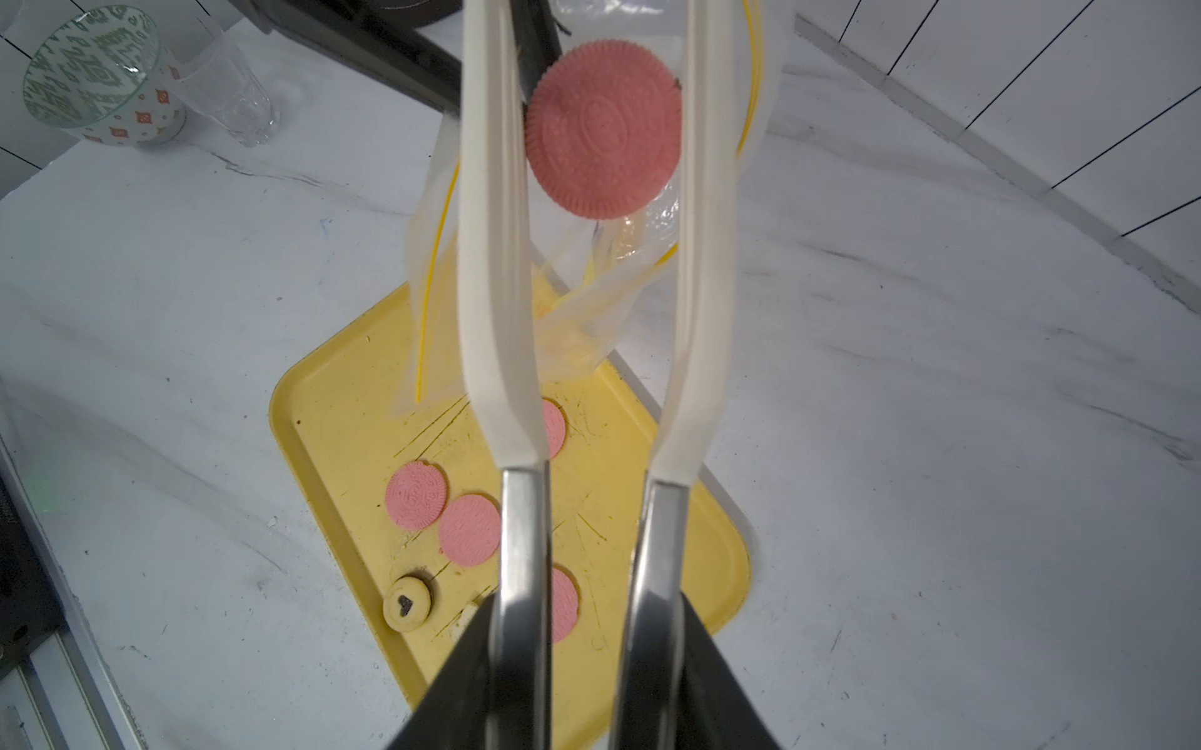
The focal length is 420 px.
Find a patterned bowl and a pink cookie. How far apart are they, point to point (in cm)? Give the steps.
Patterned bowl: at (97, 71), depth ≈ 37.6 cm
Pink cookie: at (415, 495), depth ≈ 28.9 cm
Offset across the image ≈ 46.2 cm
Depth offset = 37.6 - 28.9 = 8.7 cm
Distance = sqrt(offset across the image^2 + depth offset^2) = sqrt(46.2^2 + 8.7^2) = 47.0 cm
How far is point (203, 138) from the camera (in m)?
0.39
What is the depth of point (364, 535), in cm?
29.0
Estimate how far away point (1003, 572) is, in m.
0.26
